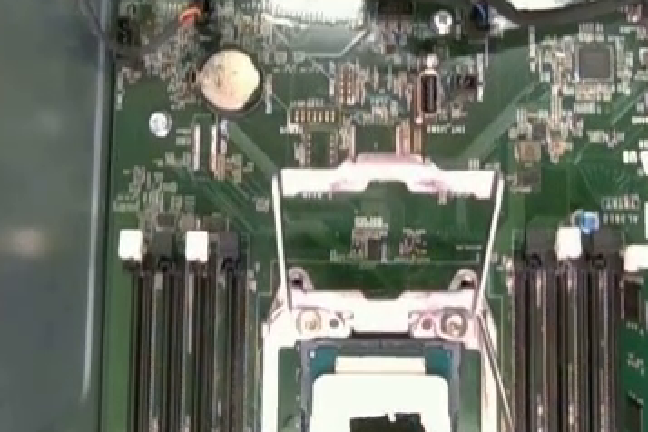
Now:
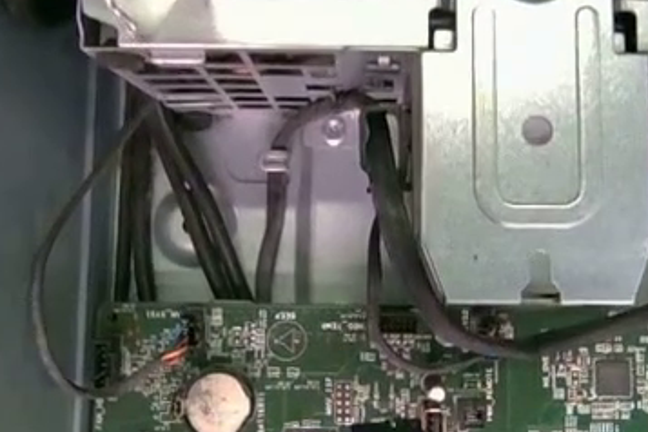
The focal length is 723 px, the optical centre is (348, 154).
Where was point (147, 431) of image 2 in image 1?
[164, 109]
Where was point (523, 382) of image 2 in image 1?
[512, 65]
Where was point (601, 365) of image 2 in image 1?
[584, 52]
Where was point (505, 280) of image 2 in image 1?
out of view
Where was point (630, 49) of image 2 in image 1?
out of view
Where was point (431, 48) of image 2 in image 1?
out of view
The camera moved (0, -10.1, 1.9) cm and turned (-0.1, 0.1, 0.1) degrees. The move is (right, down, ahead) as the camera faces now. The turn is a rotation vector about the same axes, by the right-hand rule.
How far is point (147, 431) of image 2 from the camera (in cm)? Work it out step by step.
Match in image 1: (164, 109)
Lens distortion: small
With the camera's turn undone = (164, 109) rotated by (0.1, -0.1, -0.1) degrees = (163, 108)
Parallax in y = 108 - 431 = -323 px
Pixels from centre = 108 - 154 = -46 px
Depth = (focal length · move down - pixels from centre · move ahead) / parallax = (723 · (-10.1) - (-46) · 1.9) / (-323) = (-7302.3 - (-87.4)) / (-323) = -7214.9 / (-323) = 22.3 cm
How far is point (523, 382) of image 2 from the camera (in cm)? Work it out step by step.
Match in image 1: (512, 65)
Lens distortion: small
With the camera's turn undone = (512, 65) rotated by (0.1, -0.1, -0.1) degrees = (511, 63)
Parallax in y = 63 - 382 = -319 px
Pixels from centre = 63 - 154 = -91 px
Depth = (focal length · move down - pixels from centre · move ahead) / parallax = (723 · (-10.1) - (-91) · 1.9) / (-319) = (-7302.3 - (-172.9)) / (-319) = -7129.4 / (-319) = 22.3 cm
